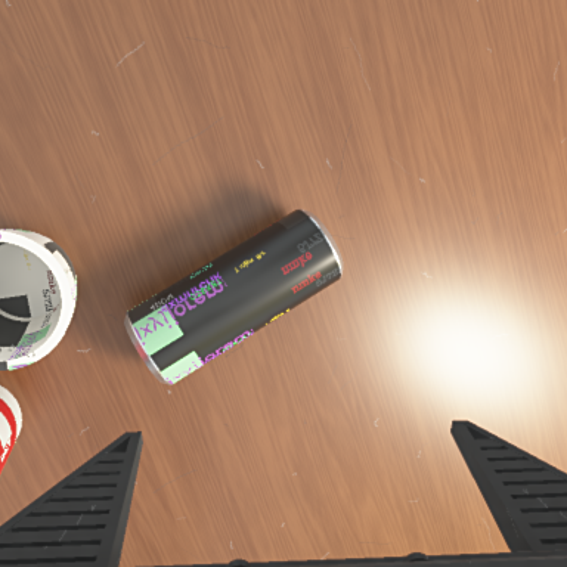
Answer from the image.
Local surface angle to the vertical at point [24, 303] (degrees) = 90
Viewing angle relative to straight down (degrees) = 19
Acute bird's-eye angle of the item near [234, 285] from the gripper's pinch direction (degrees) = 28
